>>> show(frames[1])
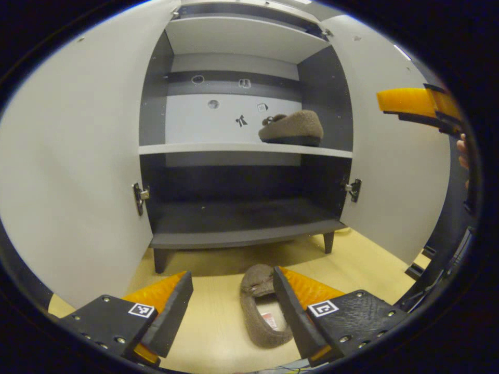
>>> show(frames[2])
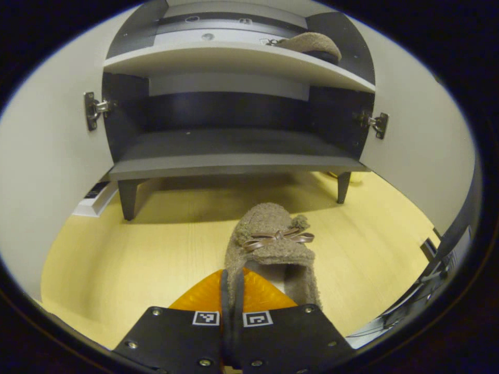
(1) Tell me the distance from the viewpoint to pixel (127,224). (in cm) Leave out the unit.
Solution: 25.7
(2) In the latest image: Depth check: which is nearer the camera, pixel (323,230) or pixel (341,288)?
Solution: pixel (341,288)
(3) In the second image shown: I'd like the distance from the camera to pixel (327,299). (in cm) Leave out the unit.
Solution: 18.0
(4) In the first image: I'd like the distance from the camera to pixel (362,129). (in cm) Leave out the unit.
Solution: 32.3
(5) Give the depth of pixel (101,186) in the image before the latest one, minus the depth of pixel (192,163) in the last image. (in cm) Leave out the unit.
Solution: -8.6
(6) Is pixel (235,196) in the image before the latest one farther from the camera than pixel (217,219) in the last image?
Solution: yep
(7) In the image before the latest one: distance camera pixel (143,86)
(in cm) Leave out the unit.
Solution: 21.8
